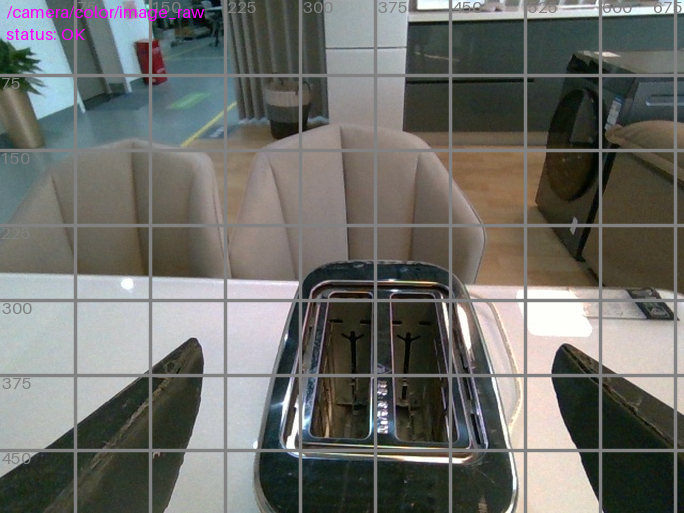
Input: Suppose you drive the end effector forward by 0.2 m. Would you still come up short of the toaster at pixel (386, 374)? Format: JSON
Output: {"answer": false}
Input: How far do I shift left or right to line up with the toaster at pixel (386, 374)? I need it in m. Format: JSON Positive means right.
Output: {"right_m": 0.022}
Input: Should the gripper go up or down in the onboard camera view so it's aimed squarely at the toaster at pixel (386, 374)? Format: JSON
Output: {"answer": "down"}
